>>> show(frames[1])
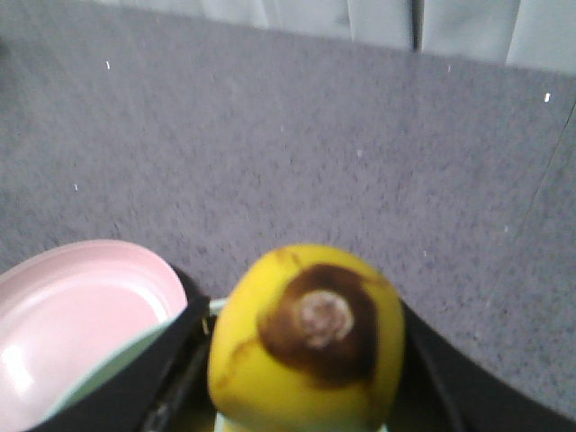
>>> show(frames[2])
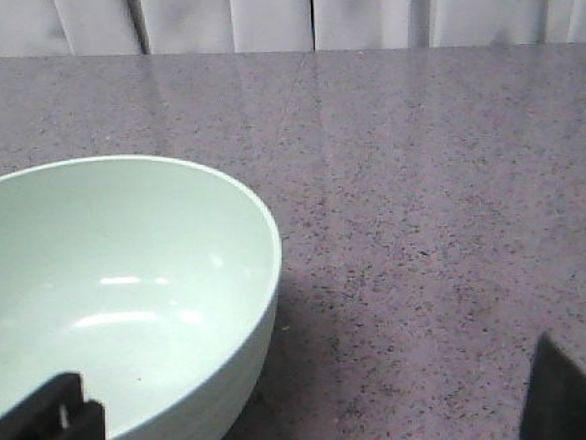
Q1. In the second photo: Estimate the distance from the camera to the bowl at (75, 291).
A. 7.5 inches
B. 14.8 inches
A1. B

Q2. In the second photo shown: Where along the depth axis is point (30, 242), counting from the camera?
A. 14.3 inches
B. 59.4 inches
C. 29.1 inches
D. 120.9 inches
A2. A

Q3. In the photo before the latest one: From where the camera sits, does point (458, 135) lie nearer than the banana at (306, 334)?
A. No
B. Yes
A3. A

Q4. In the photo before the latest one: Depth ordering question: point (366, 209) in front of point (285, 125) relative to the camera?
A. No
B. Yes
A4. B

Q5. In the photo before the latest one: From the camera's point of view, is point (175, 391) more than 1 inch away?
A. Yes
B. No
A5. A

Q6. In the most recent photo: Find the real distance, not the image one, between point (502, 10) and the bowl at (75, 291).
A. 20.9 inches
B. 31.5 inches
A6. A

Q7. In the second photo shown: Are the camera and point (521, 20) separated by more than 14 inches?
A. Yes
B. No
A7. A

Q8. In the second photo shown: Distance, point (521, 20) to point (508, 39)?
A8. 0.9 inches

